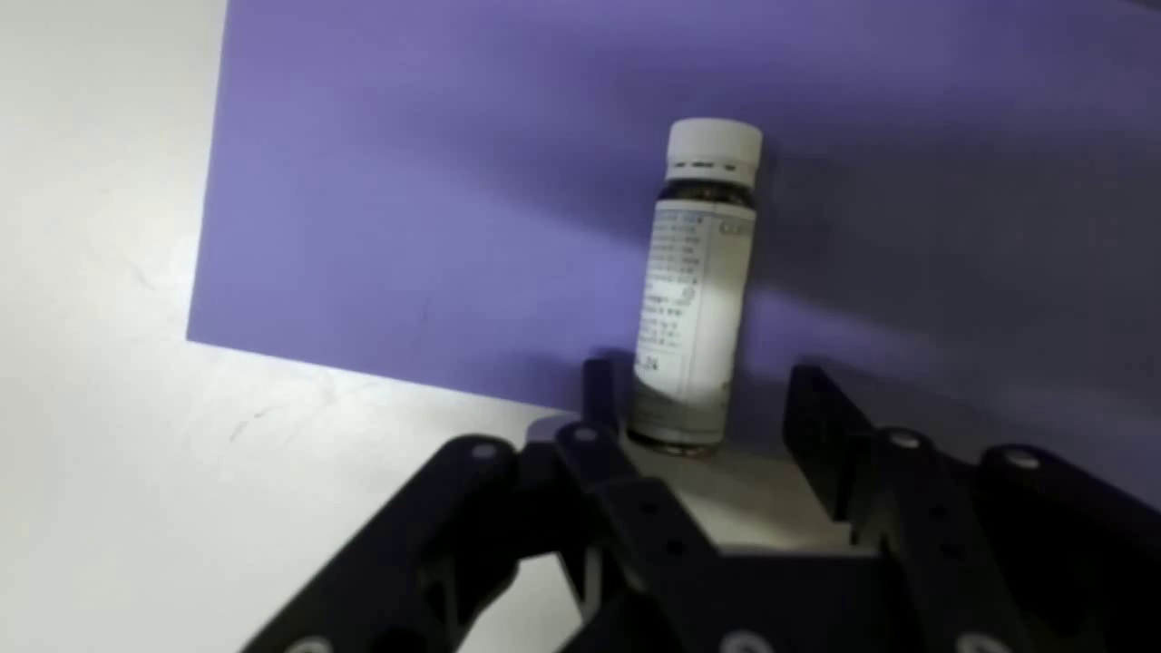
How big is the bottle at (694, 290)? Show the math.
Physical span ~ 8.1 cm
Endpoints: (672, 453), (719, 118)
Apparent span = sqrt((719 - 672)**2 + (453 - 118)**2) = 338 px
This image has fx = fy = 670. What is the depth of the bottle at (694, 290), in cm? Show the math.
Depth = focal length * physical span / apparent span = 670 * 8.1 / 338 = 16.1 cm
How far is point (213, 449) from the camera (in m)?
0.18
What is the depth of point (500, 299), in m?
0.18
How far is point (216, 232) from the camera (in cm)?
17.1
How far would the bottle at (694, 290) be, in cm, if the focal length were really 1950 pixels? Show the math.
Depth = focal length * physical span / apparent span = 1950 * 8.1 / 338 = 46.7 cm
